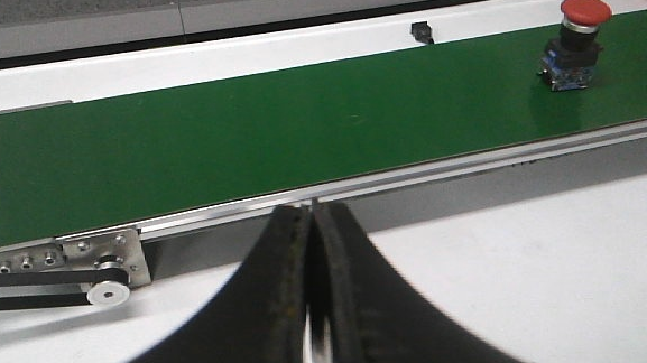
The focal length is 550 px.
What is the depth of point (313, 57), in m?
0.649
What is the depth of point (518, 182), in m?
0.490
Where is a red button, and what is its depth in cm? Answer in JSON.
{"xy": [583, 10], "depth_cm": 44.2}
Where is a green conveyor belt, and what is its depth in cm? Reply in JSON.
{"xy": [63, 169], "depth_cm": 42.4}
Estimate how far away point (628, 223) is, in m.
0.452
